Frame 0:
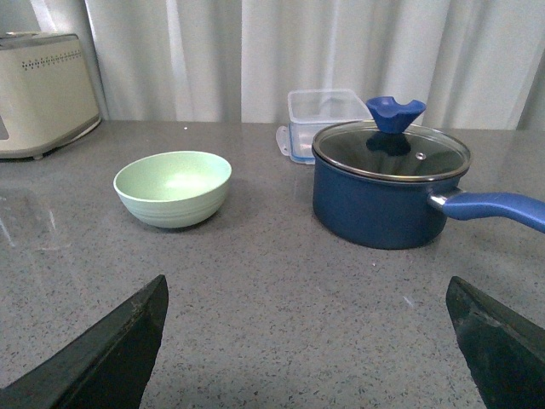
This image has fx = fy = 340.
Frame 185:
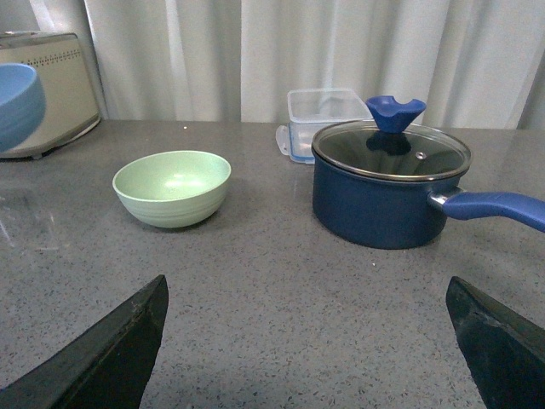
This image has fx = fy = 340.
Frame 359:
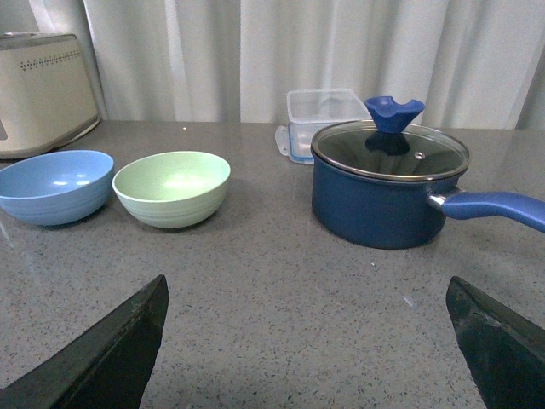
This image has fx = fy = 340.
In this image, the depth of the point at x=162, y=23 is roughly 649 millimetres.
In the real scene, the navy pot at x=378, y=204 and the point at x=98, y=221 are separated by 319 millimetres, point to point.
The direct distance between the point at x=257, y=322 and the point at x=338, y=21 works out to 571 millimetres.
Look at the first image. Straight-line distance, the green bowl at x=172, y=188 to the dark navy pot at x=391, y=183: 277 millimetres.
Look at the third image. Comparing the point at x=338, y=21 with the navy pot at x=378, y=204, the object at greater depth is the point at x=338, y=21.
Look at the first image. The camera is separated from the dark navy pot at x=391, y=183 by 303 millimetres.
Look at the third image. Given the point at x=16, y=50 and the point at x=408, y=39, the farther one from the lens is the point at x=408, y=39.
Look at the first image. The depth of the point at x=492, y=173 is 526 millimetres.
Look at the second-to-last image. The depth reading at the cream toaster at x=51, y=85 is 577 millimetres.
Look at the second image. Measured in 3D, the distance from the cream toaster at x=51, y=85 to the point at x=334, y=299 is 594 millimetres.
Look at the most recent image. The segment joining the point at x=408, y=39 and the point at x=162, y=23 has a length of 468 millimetres.
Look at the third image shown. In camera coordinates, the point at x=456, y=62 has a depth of 661 millimetres.
